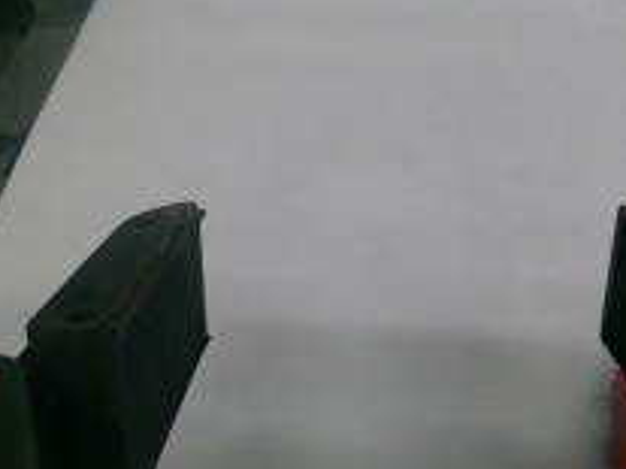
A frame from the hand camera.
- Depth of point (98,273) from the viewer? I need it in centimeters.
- 7.8 centimeters
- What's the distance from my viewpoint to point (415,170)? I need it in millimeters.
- 154 millimeters
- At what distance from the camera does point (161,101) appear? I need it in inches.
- 6.8 inches
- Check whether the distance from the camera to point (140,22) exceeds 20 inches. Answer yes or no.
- no
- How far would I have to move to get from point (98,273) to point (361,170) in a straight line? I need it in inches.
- 3.4 inches
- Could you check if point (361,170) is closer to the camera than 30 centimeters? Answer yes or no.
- yes
